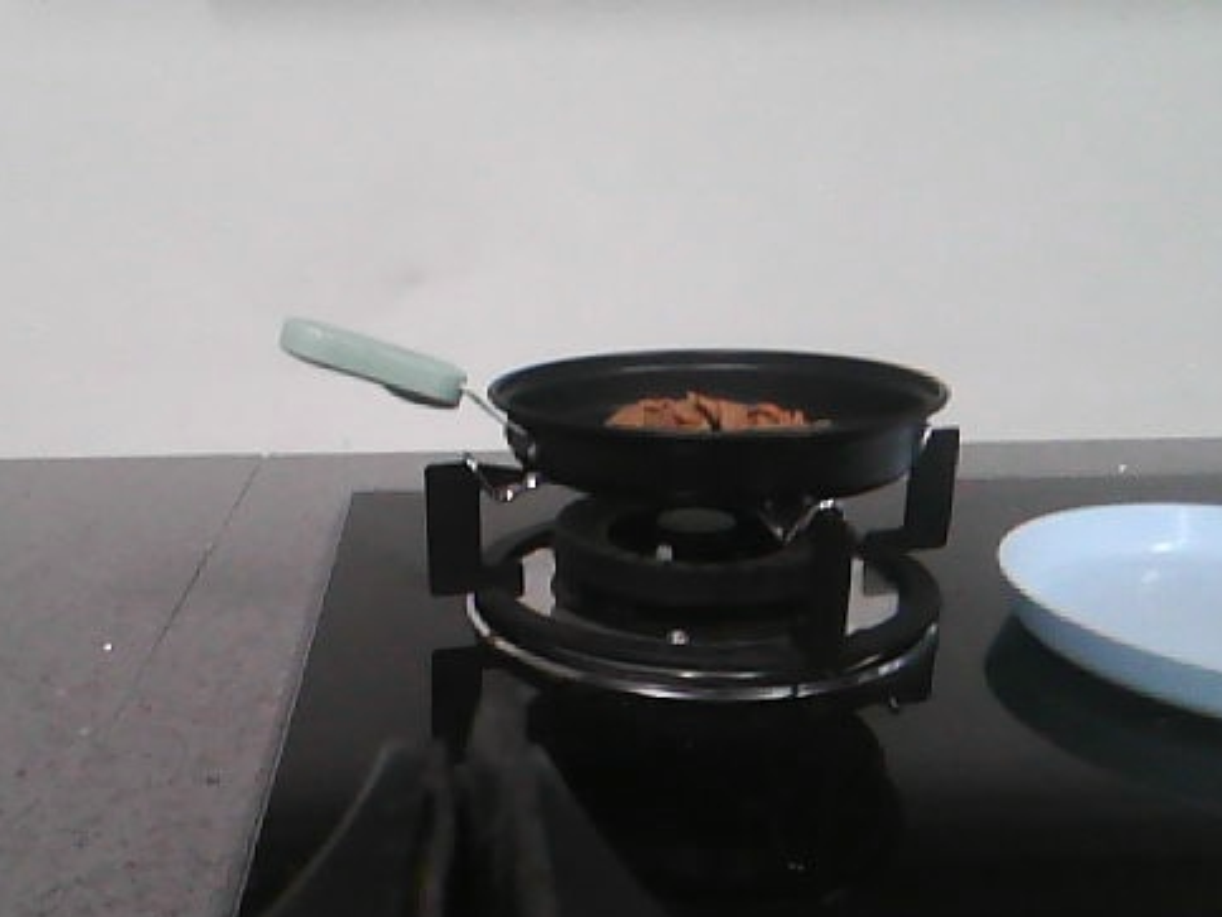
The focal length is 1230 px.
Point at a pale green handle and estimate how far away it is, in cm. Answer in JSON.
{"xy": [415, 377], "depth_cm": 41.3}
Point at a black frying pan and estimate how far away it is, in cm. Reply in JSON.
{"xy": [854, 392], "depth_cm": 49.6}
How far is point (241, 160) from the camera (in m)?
0.69
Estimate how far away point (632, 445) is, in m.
0.39
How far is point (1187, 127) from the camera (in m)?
0.69
